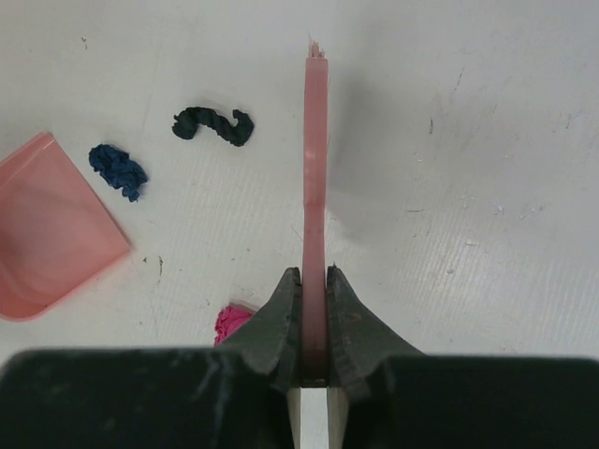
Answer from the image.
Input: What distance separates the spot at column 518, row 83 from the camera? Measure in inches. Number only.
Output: 11.9
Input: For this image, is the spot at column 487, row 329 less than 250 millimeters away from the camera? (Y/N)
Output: N
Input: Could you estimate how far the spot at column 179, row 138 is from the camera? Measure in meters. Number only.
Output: 0.360
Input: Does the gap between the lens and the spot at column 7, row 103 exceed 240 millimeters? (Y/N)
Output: Y
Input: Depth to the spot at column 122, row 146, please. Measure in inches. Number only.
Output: 14.7
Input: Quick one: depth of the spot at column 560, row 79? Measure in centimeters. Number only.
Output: 29.5
